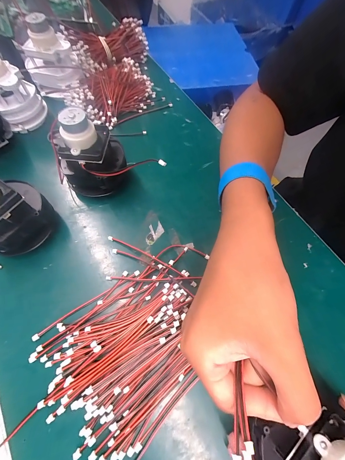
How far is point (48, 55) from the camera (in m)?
0.23
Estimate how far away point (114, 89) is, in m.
0.28
